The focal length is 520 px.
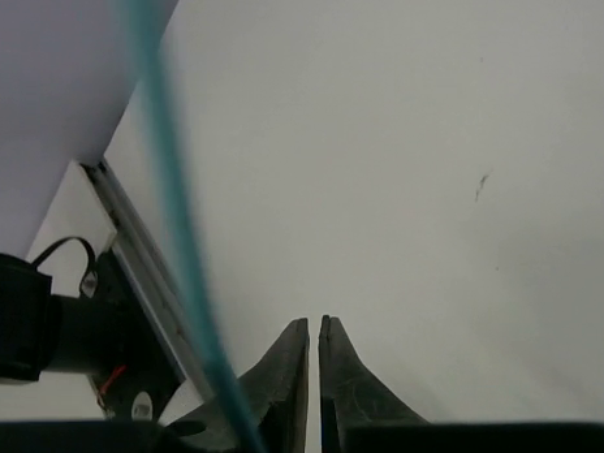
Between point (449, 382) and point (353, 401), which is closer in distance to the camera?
point (353, 401)

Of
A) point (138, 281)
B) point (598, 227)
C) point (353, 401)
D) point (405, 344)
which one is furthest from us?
point (138, 281)

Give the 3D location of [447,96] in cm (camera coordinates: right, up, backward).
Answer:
(7.7, 6.8, -27.4)

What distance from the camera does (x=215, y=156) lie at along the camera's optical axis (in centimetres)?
42.3

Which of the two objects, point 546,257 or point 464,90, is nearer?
point 546,257

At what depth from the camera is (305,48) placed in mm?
375

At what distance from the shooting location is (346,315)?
0.927 ft

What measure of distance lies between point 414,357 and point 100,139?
1.750ft

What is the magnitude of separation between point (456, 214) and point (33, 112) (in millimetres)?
529

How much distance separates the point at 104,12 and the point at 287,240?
406 millimetres

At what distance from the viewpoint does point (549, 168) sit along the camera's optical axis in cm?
22.2

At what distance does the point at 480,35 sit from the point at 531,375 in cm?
17.3

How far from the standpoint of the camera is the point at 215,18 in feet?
1.589

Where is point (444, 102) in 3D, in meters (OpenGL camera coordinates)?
(0.076, 0.066, -0.274)

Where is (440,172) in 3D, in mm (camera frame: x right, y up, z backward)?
(71, 28, -263)

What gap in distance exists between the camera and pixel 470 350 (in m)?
0.225

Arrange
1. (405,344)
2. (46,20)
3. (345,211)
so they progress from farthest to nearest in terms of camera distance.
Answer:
(46,20), (345,211), (405,344)

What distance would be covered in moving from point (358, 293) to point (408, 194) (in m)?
0.060

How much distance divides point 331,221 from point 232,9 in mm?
255

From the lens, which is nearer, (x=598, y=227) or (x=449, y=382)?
(x=598, y=227)

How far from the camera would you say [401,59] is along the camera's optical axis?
0.305 m

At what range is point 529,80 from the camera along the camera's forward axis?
9.50 inches

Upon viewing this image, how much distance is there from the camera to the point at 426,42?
295 mm
